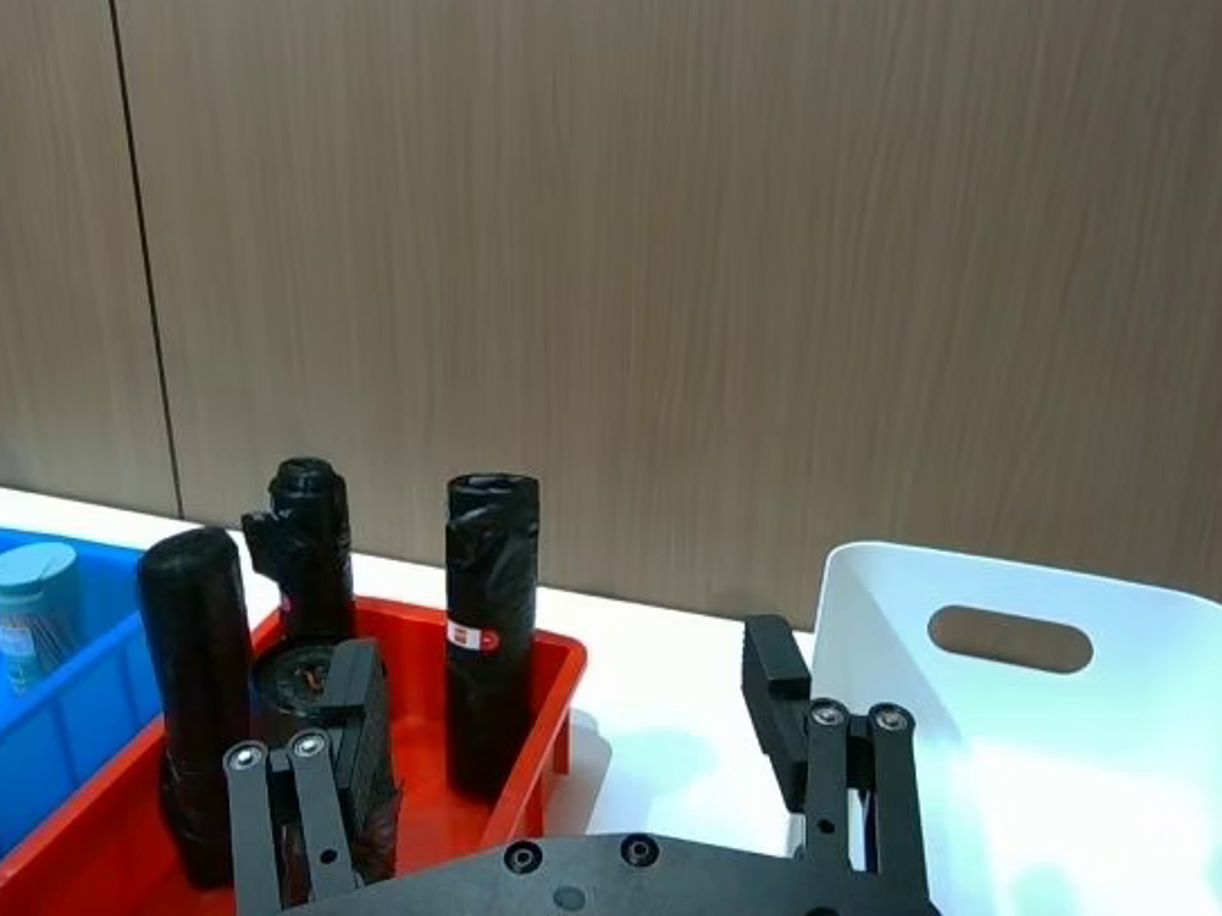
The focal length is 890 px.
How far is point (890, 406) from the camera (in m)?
0.542
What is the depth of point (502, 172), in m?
0.575
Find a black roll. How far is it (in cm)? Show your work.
Position in the image: (493, 512)
Edges: (492, 476), (492, 797)
Span in the image = 797 - 476 = 321 px
Real span ≈ 16.5 cm
Depth = focal length · real span / span in the image = 890 · 16.5 / 321 = 45.7 cm
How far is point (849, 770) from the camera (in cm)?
13.9
